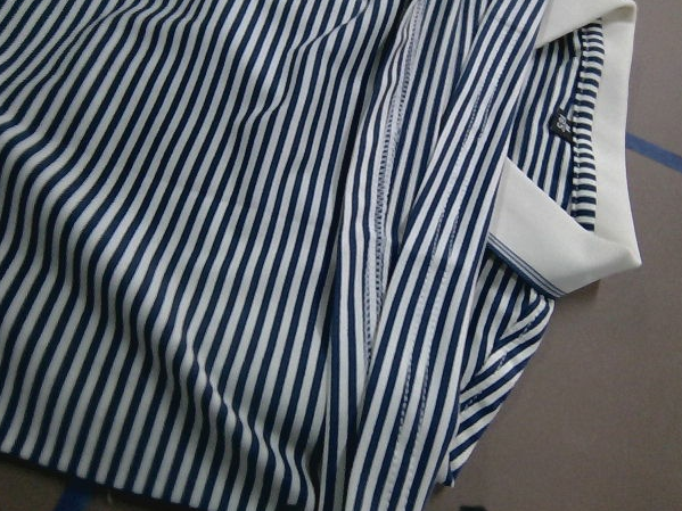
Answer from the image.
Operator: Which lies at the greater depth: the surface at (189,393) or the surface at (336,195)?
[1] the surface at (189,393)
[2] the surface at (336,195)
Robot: [2] the surface at (336,195)
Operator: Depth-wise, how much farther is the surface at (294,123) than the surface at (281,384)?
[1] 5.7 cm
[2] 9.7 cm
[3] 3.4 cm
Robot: [3] 3.4 cm
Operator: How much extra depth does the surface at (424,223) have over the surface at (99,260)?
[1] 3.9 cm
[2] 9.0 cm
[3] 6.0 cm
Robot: [1] 3.9 cm
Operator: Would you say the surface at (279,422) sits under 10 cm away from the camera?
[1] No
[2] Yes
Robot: [1] No
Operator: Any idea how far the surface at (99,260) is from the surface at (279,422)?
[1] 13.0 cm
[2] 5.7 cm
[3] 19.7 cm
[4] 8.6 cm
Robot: [4] 8.6 cm
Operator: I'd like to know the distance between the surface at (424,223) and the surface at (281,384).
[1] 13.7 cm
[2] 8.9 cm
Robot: [2] 8.9 cm
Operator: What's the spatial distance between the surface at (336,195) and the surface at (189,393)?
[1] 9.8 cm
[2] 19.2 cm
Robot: [1] 9.8 cm
